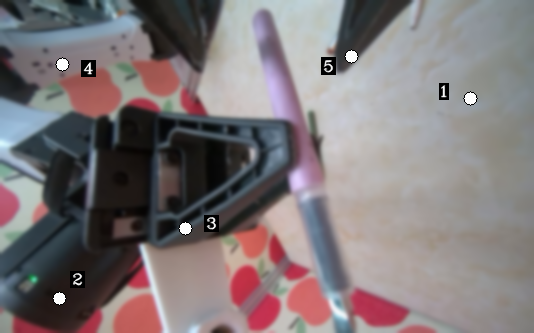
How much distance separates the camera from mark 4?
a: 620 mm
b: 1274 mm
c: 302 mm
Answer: c
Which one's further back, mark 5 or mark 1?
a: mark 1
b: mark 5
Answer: a
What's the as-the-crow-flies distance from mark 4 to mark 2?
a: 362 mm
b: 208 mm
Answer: a
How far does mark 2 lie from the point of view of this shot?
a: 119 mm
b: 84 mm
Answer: a
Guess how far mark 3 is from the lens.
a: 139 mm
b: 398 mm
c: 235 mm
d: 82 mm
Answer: d
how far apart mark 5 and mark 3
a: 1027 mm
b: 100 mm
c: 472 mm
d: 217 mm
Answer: b
